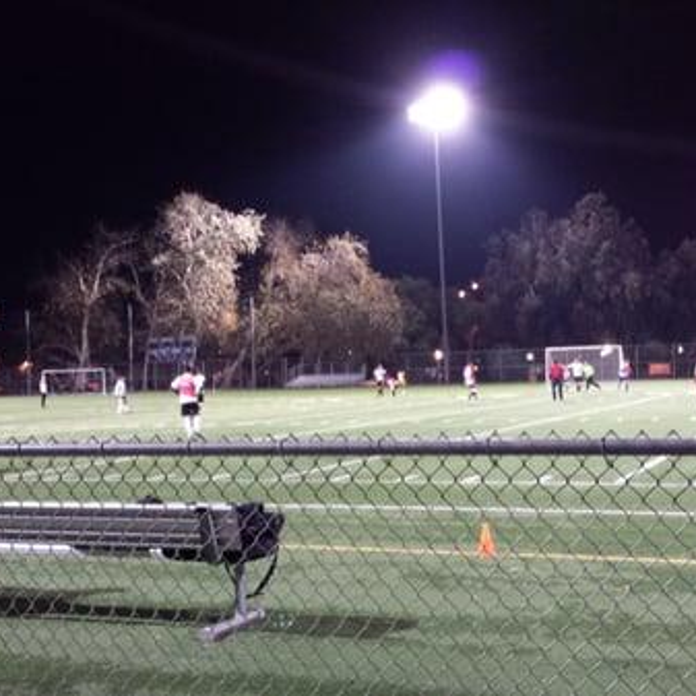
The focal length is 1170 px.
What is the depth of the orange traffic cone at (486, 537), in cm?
874.6
